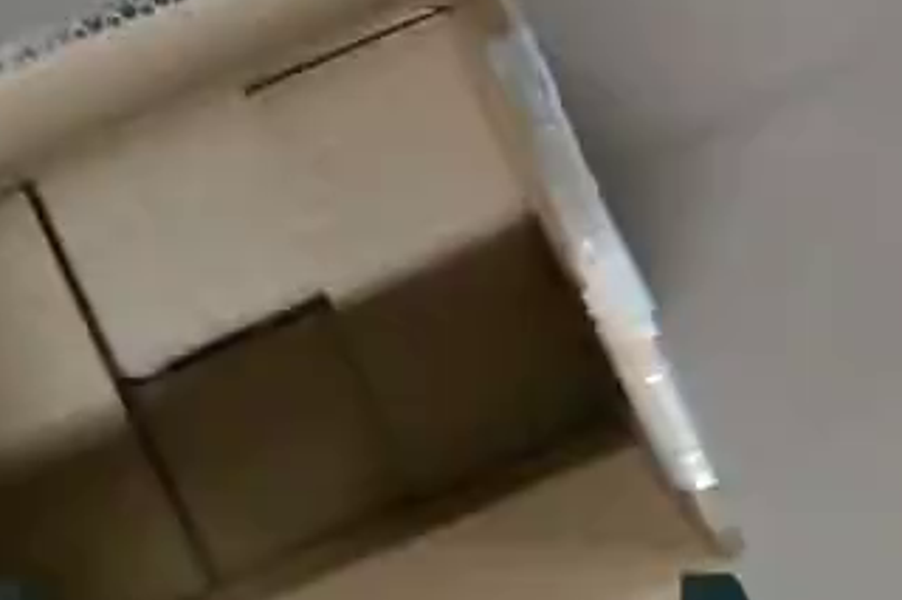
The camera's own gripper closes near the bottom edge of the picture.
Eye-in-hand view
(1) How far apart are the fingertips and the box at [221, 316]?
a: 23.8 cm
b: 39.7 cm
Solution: b: 39.7 cm
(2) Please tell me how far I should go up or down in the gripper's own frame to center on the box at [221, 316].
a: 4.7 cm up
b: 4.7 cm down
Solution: b: 4.7 cm down
